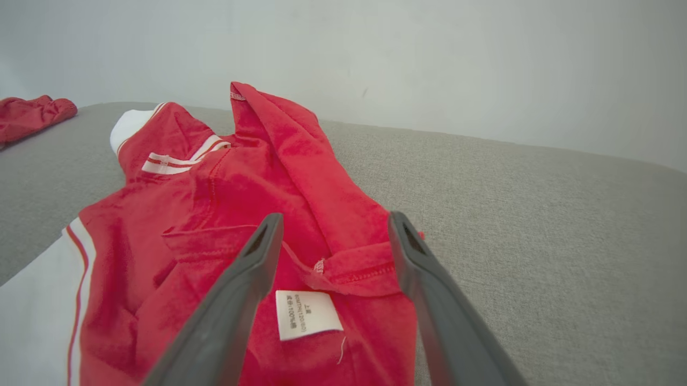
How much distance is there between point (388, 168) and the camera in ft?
0.911

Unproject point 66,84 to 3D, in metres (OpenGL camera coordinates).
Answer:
(-0.777, 0.361, -0.689)

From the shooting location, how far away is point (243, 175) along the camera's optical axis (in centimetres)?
19.5

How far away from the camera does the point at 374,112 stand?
1.712 feet

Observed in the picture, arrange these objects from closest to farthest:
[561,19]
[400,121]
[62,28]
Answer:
[561,19]
[400,121]
[62,28]

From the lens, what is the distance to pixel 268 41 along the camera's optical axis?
19.42 inches

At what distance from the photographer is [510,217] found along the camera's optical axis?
223 millimetres

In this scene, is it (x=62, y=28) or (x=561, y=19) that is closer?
(x=561, y=19)

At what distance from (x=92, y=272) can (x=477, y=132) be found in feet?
1.838

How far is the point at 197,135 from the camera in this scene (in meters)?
0.263

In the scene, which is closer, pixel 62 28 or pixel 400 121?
pixel 400 121

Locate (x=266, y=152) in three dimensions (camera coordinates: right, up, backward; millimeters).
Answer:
(-73, 57, -243)

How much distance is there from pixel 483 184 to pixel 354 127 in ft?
0.632

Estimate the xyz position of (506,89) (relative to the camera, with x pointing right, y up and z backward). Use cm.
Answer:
(27.2, 21.0, -43.8)

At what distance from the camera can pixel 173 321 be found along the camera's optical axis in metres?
0.136

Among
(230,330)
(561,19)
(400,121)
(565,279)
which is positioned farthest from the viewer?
(400,121)

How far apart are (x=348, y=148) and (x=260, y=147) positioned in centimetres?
11.0

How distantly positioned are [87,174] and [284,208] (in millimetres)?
252

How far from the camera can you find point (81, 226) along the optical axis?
0.196 meters

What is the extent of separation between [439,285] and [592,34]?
522mm

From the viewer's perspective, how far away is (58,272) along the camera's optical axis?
180 mm

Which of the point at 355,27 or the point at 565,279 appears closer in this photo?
the point at 565,279

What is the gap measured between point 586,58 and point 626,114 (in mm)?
121
